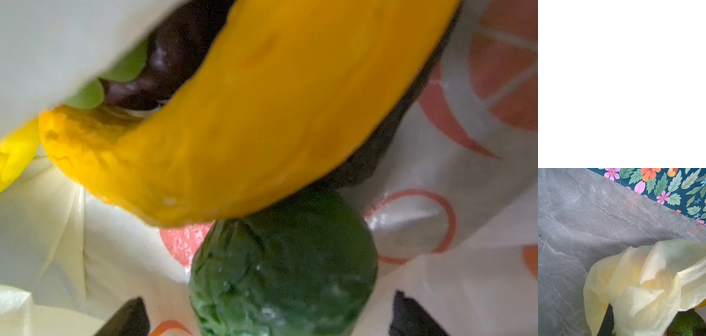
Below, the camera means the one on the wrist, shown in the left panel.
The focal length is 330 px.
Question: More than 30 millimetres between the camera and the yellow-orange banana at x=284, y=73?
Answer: yes

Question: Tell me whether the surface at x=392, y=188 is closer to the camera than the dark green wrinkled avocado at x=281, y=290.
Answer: no

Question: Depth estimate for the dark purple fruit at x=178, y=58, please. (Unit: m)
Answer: 0.089 metres

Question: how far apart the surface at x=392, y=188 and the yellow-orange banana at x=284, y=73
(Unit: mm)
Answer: 81 millimetres

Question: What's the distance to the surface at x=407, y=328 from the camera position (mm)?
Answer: 90 millimetres

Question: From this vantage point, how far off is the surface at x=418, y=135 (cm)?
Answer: 11.3 centimetres

